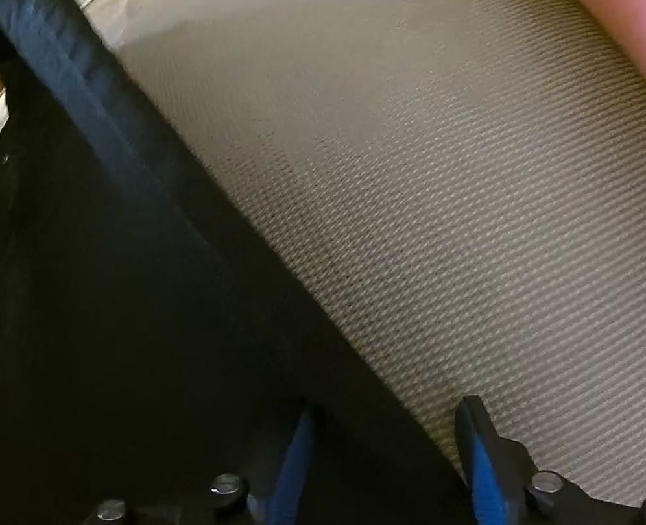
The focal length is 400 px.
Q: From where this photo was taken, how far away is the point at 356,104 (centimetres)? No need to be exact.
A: about 17 cm
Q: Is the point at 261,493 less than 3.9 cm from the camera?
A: no
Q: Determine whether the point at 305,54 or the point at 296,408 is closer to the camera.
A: the point at 296,408
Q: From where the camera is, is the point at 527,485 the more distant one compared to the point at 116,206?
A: no
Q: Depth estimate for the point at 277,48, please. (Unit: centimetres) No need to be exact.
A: about 20 cm
